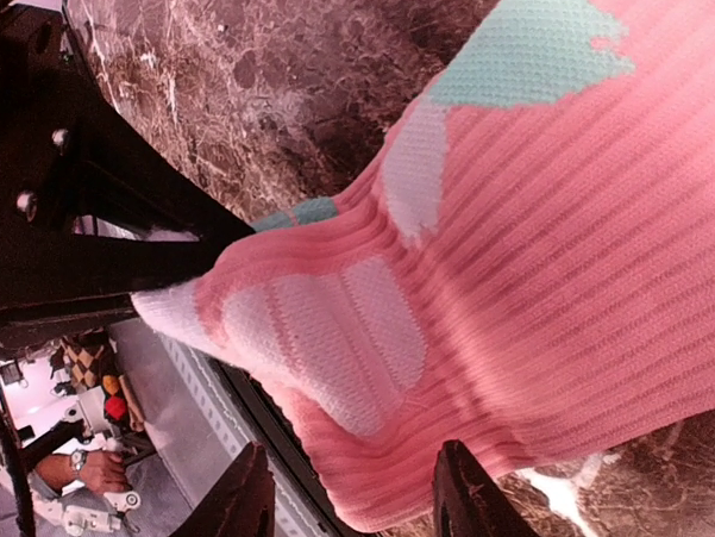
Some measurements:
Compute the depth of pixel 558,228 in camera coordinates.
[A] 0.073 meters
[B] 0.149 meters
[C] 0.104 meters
[A] 0.073 meters
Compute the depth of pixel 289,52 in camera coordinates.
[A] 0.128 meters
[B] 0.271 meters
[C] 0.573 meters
[A] 0.128 meters
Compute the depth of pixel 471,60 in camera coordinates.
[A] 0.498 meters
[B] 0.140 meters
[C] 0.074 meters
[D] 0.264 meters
[C] 0.074 meters
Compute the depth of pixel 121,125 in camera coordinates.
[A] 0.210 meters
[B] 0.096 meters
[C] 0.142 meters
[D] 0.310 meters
[B] 0.096 meters
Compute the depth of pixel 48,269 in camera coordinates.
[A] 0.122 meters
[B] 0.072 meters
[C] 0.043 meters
[B] 0.072 meters
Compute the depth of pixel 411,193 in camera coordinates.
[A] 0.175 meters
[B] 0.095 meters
[B] 0.095 meters
